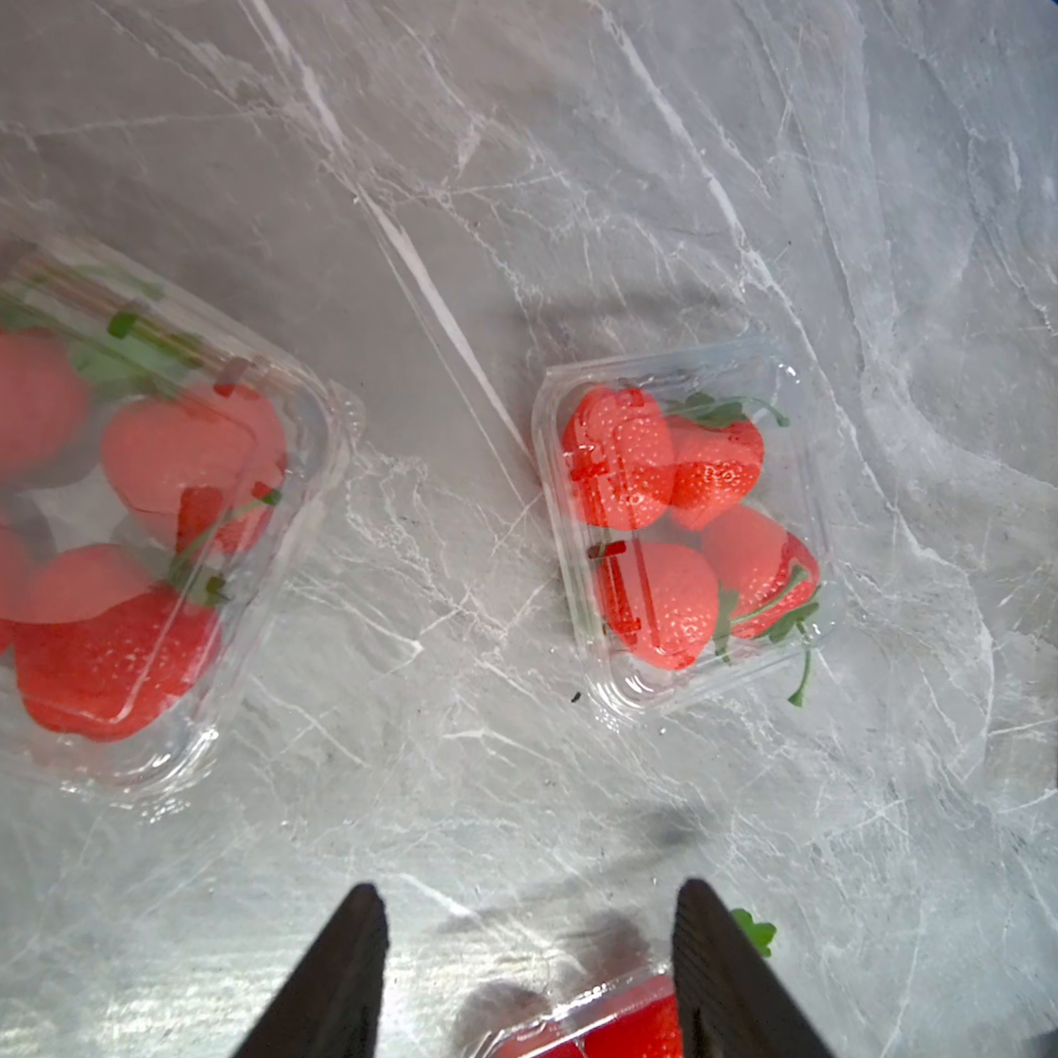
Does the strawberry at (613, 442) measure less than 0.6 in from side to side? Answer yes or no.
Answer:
no
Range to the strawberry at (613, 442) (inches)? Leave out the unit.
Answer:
7.4
